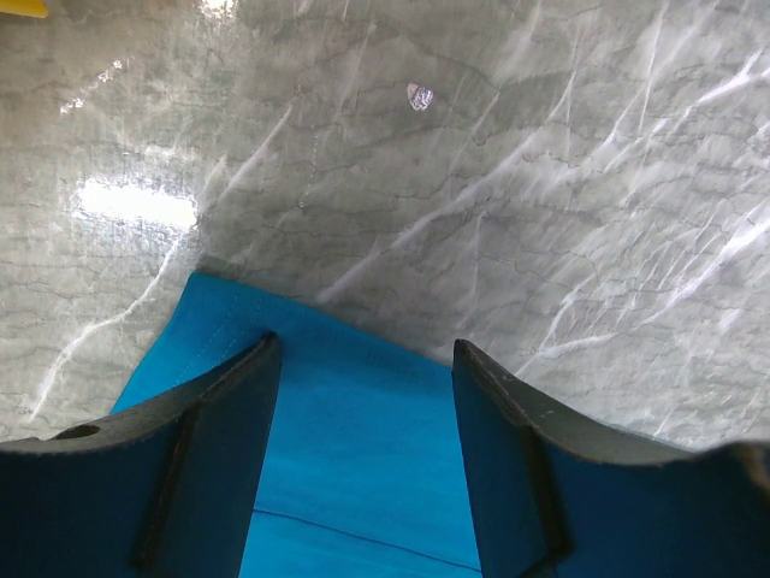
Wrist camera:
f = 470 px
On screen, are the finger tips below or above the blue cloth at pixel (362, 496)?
above

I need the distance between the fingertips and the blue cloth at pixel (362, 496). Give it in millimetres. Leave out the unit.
81

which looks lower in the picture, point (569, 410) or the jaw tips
point (569, 410)

